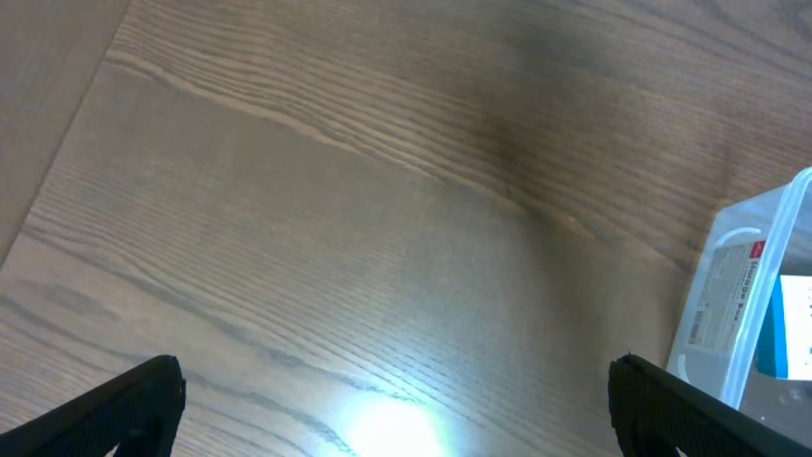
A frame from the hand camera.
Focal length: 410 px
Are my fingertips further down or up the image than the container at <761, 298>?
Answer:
down
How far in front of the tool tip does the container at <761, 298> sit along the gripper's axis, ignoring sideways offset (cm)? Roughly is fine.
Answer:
14
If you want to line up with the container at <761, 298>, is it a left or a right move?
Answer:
right
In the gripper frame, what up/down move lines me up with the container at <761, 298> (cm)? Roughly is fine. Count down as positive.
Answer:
8
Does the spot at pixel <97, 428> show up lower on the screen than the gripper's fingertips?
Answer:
yes
